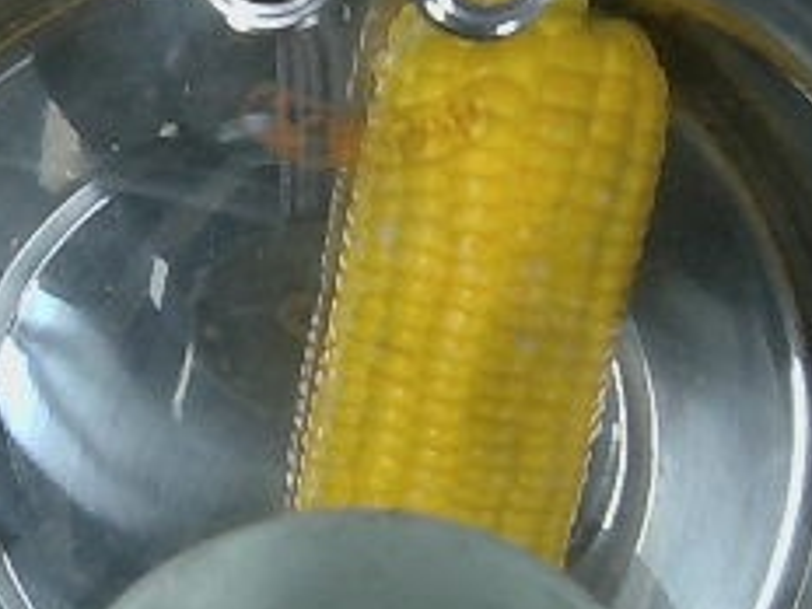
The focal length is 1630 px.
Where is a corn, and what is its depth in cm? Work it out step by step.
Location: (509, 152)
Edge pixels: (341, 227), (628, 291)
Size in pixels = √((628 − 341)² + (291 − 227)²) = 294 px
Physical size ≈ 4.7 cm
Distance from the camera = focal length × physical size / size in pixels = 1630 × 4.7 / 294 = 26.1 cm
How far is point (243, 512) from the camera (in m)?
0.310
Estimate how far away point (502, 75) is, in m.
0.246
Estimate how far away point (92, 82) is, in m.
0.273
